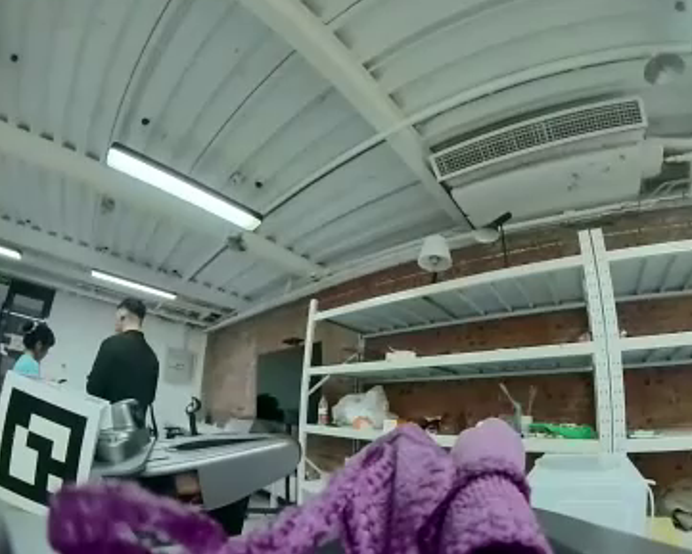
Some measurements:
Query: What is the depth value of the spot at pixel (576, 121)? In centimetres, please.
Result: Around 125.7 cm.
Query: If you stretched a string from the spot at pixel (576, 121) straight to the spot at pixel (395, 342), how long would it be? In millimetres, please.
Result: Best guess: 2086 mm.
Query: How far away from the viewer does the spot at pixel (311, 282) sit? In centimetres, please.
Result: Around 360.9 cm.
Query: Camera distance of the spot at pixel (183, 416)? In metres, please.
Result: It's about 4.930 m away.
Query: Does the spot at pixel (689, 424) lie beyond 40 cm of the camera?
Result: Yes
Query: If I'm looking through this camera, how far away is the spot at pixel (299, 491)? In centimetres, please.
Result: 179.7 cm from the camera.
